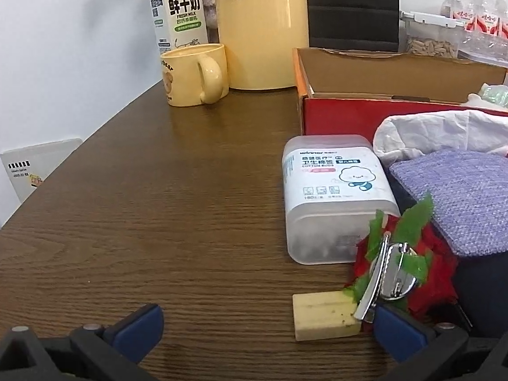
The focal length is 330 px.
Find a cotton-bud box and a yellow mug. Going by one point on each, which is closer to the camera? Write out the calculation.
Cotton-bud box: pixel (334, 199), depth ≈ 17.1 cm
Yellow mug: pixel (194, 73), depth ≈ 40.1 cm
Comparison: 17.1 < 40.1
Answer: cotton-bud box
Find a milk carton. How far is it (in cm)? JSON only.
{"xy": [179, 9], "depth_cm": 45.4}
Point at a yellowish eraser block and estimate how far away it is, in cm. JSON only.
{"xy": [323, 317], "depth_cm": 14.8}
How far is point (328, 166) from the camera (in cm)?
19.2
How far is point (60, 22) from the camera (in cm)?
61.1
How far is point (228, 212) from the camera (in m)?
0.238
